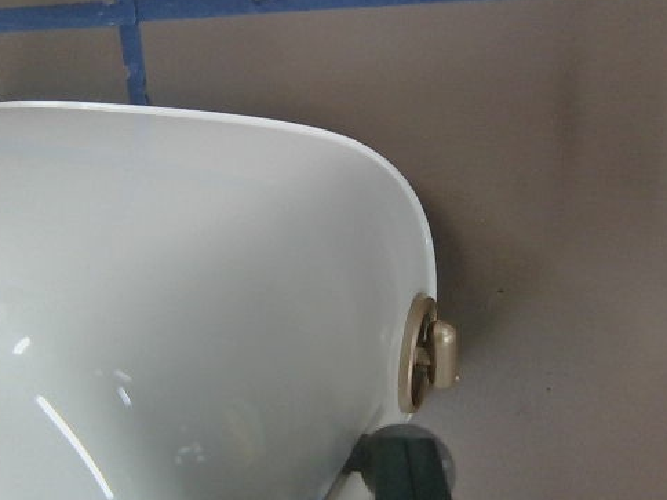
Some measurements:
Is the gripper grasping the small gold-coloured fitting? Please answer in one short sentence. No, the gripper is not grasping the gold-coloured fitting.
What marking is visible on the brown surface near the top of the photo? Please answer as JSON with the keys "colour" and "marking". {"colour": "blue", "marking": "crossing strips of tape"}
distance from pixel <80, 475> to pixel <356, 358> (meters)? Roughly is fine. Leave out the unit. 0.08
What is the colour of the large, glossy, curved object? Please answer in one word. White
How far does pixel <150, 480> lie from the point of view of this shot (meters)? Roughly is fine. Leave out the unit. 0.11
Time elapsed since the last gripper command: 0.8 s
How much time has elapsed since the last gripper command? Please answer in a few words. 0.8 seconds
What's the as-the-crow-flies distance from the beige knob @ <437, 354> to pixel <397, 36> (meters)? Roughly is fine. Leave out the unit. 0.11
